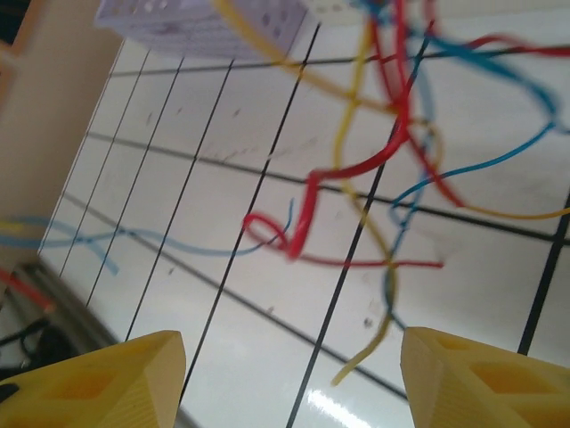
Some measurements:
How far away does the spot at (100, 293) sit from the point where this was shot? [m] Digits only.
0.398
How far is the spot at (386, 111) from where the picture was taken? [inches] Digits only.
9.3
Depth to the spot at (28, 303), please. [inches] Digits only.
20.2
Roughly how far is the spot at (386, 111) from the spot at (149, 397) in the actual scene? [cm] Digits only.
22.0
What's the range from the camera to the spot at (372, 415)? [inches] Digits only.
7.5
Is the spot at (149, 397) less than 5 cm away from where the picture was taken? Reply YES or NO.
NO
